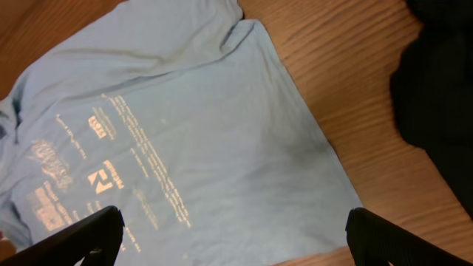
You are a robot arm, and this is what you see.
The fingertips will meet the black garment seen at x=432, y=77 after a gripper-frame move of 19.2 cm right, 2.4 cm up and 16.1 cm forward.
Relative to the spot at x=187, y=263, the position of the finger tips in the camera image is higher.
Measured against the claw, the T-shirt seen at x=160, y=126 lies left.
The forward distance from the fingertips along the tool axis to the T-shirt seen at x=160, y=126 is 27.8 cm.
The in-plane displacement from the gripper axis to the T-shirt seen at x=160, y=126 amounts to 12.0 cm left and 8.0 cm down.
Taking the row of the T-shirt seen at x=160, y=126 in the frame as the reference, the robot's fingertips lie below it.
